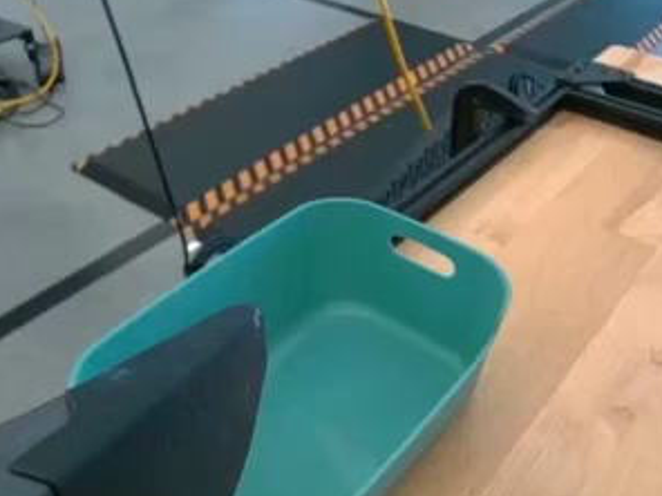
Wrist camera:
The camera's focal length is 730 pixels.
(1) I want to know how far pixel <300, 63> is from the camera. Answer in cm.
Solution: roughly 272.7 cm
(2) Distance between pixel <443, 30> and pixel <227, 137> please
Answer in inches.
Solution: roughly 47.5 in
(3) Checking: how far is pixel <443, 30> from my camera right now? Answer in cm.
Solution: roughly 300.9 cm
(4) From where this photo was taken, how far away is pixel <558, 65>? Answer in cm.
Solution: roughly 268.4 cm
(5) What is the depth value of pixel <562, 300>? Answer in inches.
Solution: roughly 18.9 in
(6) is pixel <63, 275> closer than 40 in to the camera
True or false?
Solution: false
